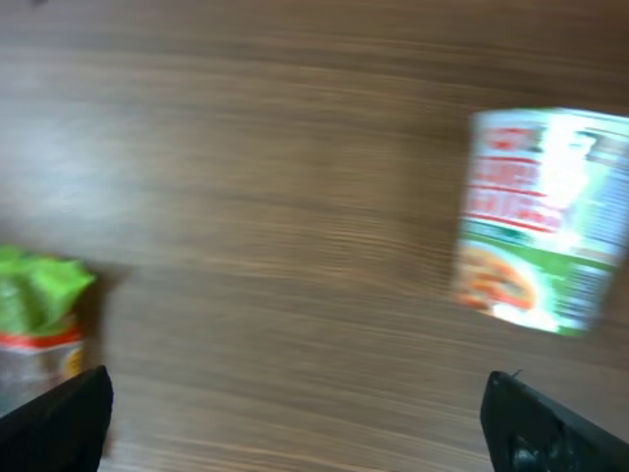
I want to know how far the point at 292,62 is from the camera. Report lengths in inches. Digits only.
11.8
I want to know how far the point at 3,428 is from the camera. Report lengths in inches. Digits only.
2.5
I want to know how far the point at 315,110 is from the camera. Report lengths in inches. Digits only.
11.7
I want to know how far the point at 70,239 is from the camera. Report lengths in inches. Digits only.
11.9
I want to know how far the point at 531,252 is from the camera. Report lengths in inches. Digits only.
9.0
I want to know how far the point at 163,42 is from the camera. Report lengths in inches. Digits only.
12.0
